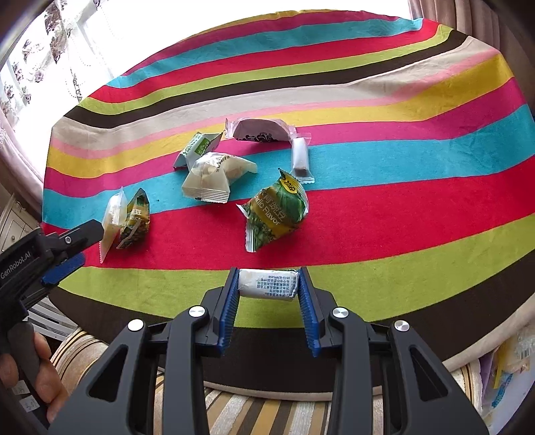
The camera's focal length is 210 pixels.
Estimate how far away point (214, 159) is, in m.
0.18
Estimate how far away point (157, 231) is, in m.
0.20
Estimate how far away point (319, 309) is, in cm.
8.1
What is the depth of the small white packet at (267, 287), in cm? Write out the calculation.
Actual size ≈ 1.6 cm
Edges: (267, 299), (269, 270)
Size in the image = sqrt((269 - 267)^2 + (299 - 270)^2) = 29 px
Depth = focal length * actual size / size in the image = 210 * 1.6 / 29 = 11.6 cm
